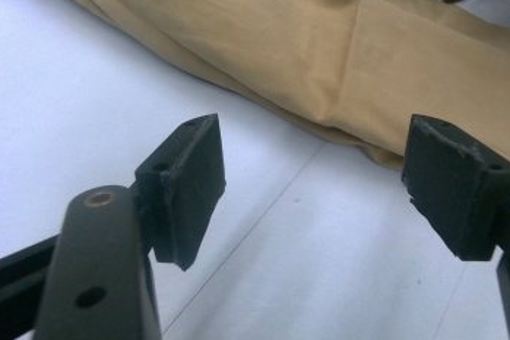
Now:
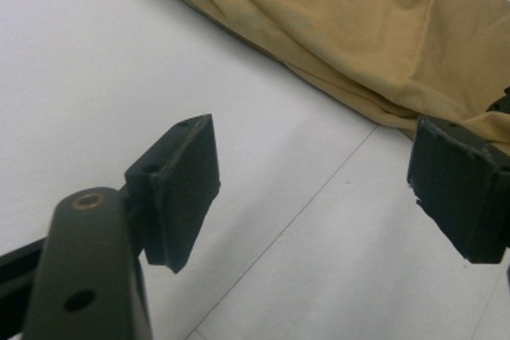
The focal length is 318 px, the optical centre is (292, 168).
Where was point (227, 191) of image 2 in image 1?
hidden
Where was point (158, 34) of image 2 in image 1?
[94, 54]
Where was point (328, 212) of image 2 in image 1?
[274, 236]
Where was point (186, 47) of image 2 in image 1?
[124, 67]
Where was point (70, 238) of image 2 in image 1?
on the gripper
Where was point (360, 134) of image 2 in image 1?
[309, 150]
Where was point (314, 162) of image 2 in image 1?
[261, 183]
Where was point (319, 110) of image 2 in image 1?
[266, 126]
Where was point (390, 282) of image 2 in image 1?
[340, 306]
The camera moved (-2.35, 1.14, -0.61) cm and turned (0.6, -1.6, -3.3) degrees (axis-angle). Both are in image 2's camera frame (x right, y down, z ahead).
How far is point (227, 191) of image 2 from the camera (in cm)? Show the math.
Same point in image 1: hidden, so can't triangulate
Estimated depth ≈ 15.2 cm
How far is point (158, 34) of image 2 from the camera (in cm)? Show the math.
Same point in image 1: (94, 54)
Lens distortion: small
Corrected for the turn = (94, 54) rotated by (-0.6, 1.6, 3.3) degrees = (113, 49)
Parallax in x = 113 - 158 = -45 px
Pixels from centre = 113 - 292 = -179 px
Depth = (focal length × move right - pixels from centre × move ahead) / parallax = (318 × (-2.35) - (-179) × (-0.61)) / (-45) = (-747.3 - 109.19) / (-45) = -856.49 / (-45) = 19.0 cm
